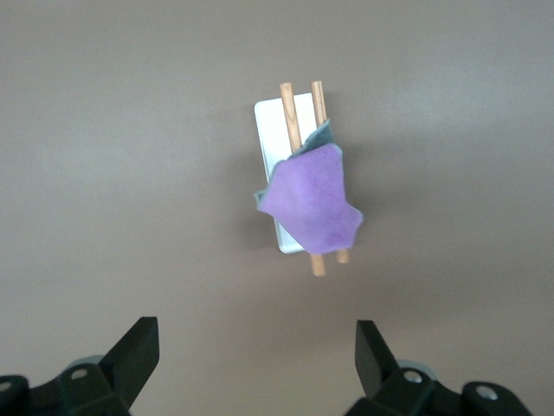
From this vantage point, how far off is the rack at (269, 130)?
Somewhere near 520 mm.
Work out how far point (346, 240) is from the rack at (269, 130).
Approximately 208 mm.
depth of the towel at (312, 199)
Roughly 415 mm.
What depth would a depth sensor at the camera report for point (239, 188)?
About 537 mm.
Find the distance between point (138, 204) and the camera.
528 mm or so.
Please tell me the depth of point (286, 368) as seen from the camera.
It's roughly 596 mm from the lens.
